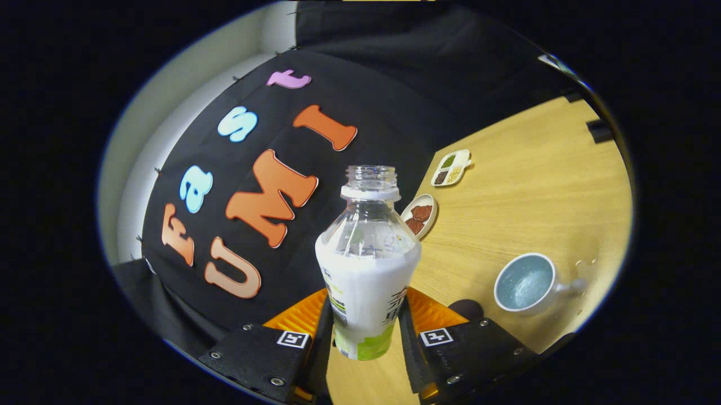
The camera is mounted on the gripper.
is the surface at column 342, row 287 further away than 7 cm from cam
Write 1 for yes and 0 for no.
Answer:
1
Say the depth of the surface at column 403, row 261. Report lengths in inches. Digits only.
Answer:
3.3
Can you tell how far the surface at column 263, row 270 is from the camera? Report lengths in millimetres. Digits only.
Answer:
666
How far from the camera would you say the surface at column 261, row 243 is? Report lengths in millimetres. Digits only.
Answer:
672
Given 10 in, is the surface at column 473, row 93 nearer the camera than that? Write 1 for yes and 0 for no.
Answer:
0
